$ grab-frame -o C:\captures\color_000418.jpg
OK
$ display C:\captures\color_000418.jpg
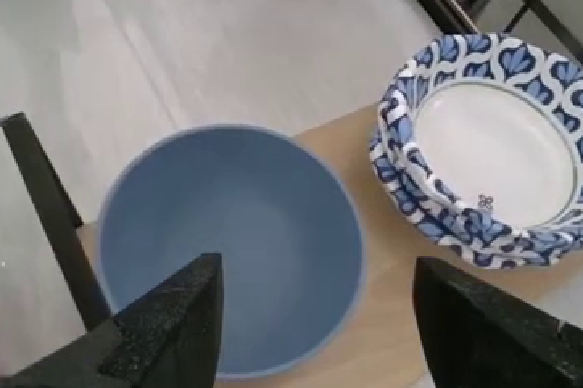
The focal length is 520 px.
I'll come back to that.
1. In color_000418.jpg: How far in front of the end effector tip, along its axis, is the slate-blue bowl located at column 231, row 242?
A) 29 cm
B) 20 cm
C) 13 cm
B) 20 cm
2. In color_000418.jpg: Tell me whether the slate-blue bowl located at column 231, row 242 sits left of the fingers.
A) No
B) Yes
B) Yes
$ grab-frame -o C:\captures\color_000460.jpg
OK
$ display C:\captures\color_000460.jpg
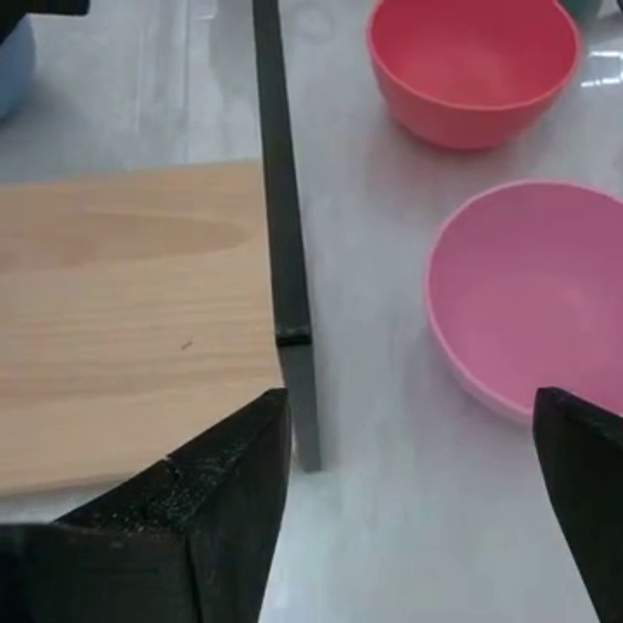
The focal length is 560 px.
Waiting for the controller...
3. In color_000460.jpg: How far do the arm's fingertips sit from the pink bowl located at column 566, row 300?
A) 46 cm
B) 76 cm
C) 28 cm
C) 28 cm
